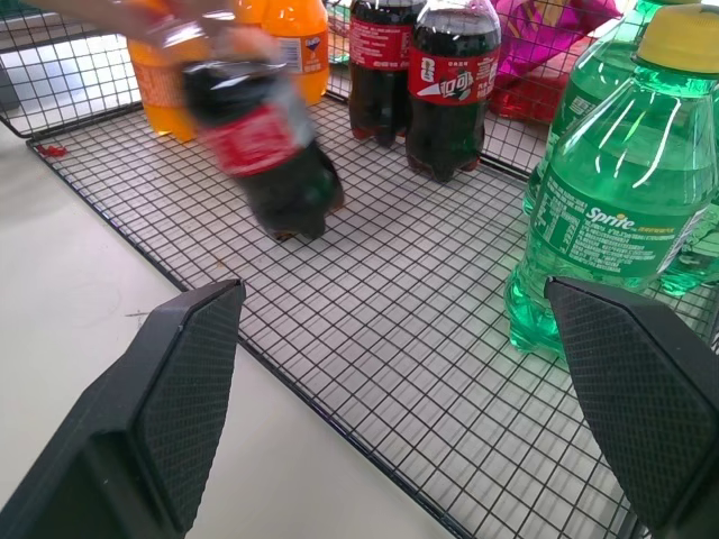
> Pixel (115, 330) vs pixel (298, 446), which is nearer the lens?
pixel (298, 446)
> Pixel (270, 111) vs pixel (610, 138), which is nearer the lens?
pixel (610, 138)
> Camera-to-pixel (499, 177) range in cm? Digits only.
38.2
> depth from camera for pixel (529, 57)
Report lengths in cm. Digits only.
41.7
> Find the depth of pixel (401, 145). Report lengths in cm. Digits only.
41.0
